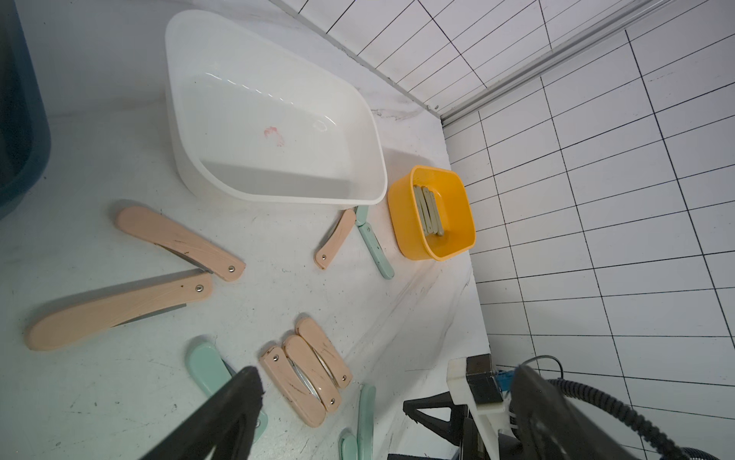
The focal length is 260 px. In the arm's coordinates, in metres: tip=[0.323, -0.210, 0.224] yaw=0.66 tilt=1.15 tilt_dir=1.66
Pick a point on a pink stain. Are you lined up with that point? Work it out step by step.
Pink stain: pixel (271, 130)
Spot straight below the gripper: (195, 363)
Error right in the image: about 0.021 m
Error up in the image: about 0.243 m
Image right, in the arm's axes = (cos(yaw), sin(yaw)) = (cos(0.66), sin(0.66)) = (0.790, 0.613)
Image up, in the arm's axes = (-sin(yaw), cos(yaw)) = (-0.613, 0.790)
Move = error right * image right + error up * image up = 0.021 * (0.790, 0.613) + 0.243 * (-0.613, 0.790) = (-0.132, 0.205) m
Target = tip + move = (0.323, -0.210) + (-0.132, 0.205) = (0.191, -0.005) m
Distance to move = sqrt((-0.132)^2 + 0.205^2) = 0.244 m
Lined up (within 0.02 m)? 0.244 >= 0.02, so no
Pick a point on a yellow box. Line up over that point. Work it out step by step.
Yellow box: pixel (419, 246)
Spot straight below the gripper: (195, 363)
Error right in the image: about 0.275 m
Error up in the image: about 0.159 m
Image right, in the arm's axes = (cos(yaw), sin(yaw)) = (cos(0.66), sin(0.66)) = (0.790, 0.613)
Image up, in the arm's axes = (-sin(yaw), cos(yaw)) = (-0.613, 0.790)
Move = error right * image right + error up * image up = 0.275 * (0.790, 0.613) + 0.159 * (-0.613, 0.790) = (0.120, 0.294) m
Target = tip + move = (0.323, -0.210) + (0.120, 0.294) = (0.443, 0.084) m
Distance to move = sqrt(0.120^2 + 0.294^2) = 0.318 m
Already lined up (within 0.02 m)? 0.318 >= 0.02, so no
